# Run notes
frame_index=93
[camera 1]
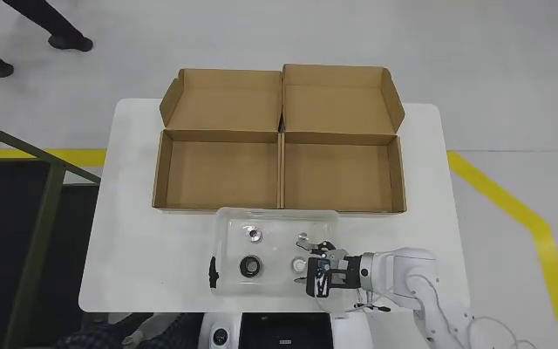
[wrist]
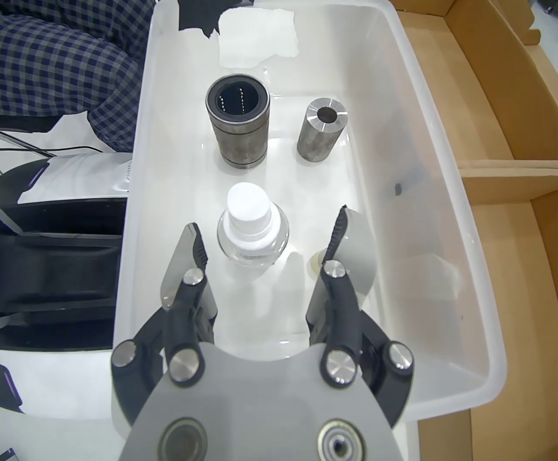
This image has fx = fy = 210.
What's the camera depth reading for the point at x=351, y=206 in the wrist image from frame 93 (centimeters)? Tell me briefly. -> Maybe 22.0 cm.
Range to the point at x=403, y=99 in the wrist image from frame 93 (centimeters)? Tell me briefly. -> Roughly 15.1 cm from the viewpoint.
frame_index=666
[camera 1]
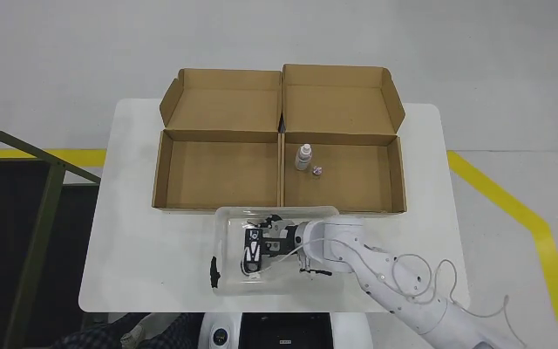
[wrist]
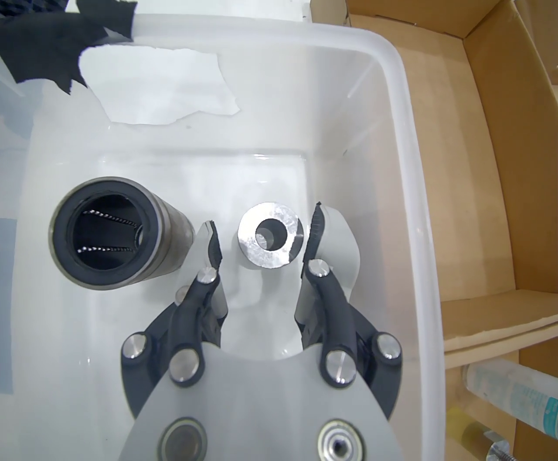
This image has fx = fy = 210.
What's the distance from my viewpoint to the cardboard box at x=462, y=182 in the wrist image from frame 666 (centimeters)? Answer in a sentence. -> I'd estimate 19.7 cm.
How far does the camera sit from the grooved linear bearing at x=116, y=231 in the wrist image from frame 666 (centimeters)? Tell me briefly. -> Roughly 12.0 cm.
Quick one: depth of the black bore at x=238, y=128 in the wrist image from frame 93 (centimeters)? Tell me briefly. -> Roughly 16.0 cm.
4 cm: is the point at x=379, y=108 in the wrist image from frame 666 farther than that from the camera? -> yes
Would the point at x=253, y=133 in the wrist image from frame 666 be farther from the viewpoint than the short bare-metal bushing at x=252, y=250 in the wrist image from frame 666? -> yes
